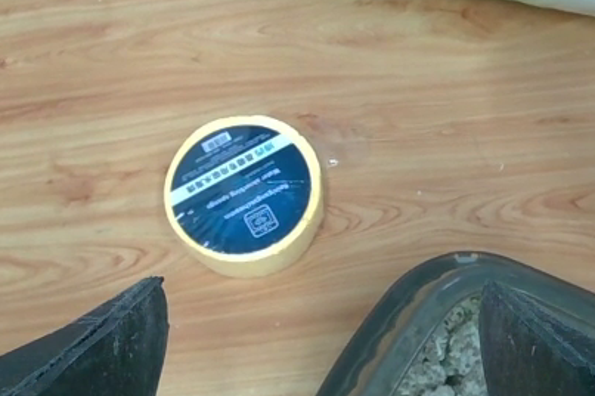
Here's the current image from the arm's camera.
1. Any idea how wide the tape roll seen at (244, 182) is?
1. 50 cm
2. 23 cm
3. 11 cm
3
